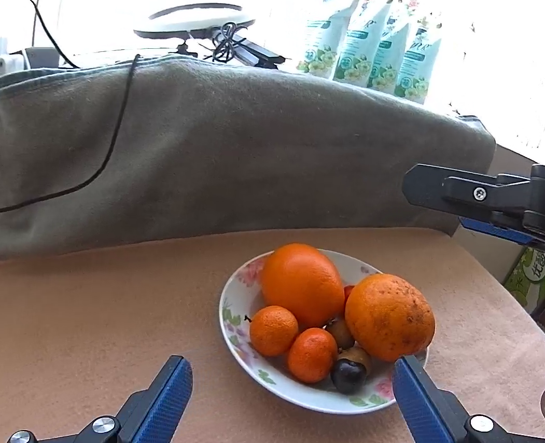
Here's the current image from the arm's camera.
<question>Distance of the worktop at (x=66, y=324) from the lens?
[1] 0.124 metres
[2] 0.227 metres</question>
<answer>2</answer>
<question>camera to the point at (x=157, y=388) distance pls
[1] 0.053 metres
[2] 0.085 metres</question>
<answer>2</answer>
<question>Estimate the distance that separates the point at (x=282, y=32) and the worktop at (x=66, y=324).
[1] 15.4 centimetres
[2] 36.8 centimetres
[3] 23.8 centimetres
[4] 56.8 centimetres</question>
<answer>4</answer>
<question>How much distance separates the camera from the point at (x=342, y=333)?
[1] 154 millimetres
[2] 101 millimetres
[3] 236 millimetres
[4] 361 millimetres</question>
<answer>3</answer>
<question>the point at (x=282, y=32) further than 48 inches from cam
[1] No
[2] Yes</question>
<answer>1</answer>
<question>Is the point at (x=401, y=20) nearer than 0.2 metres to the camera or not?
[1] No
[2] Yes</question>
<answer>1</answer>
